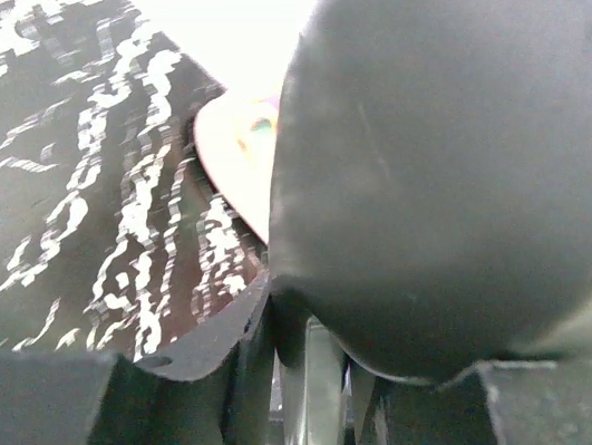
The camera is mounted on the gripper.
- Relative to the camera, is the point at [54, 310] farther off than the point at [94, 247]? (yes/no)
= no
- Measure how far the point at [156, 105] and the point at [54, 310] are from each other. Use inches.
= 11
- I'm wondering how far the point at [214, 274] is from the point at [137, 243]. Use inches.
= 4
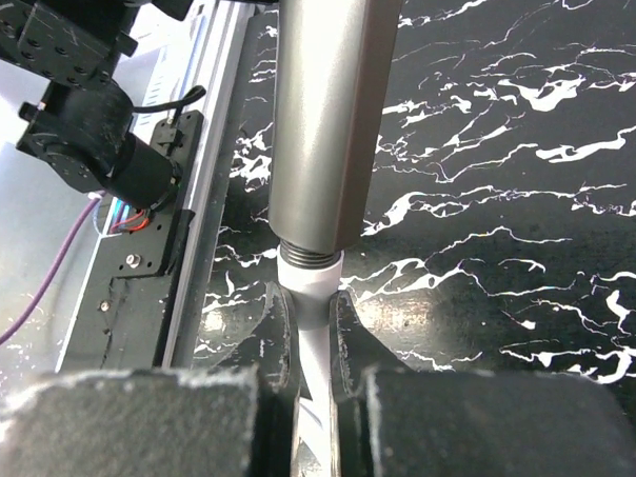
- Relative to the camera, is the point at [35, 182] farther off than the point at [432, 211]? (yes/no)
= yes
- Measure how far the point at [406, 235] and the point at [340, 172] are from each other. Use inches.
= 8
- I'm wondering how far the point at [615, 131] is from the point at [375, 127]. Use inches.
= 10
